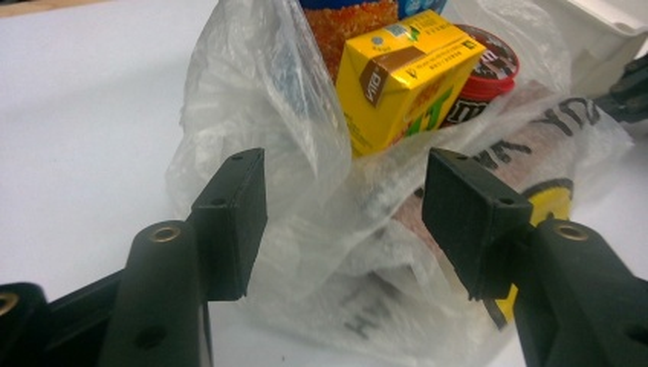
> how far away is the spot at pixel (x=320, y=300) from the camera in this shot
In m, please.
It's about 0.188 metres away.
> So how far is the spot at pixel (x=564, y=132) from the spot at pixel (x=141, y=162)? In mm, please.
About 282 millimetres apart.
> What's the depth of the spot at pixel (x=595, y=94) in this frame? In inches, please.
Close to 12.3 inches.
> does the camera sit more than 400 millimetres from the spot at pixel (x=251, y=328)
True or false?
False.
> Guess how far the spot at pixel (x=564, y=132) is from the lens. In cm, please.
The spot at pixel (x=564, y=132) sits about 21.3 centimetres away.
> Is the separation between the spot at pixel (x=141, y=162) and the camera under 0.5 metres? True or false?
True.
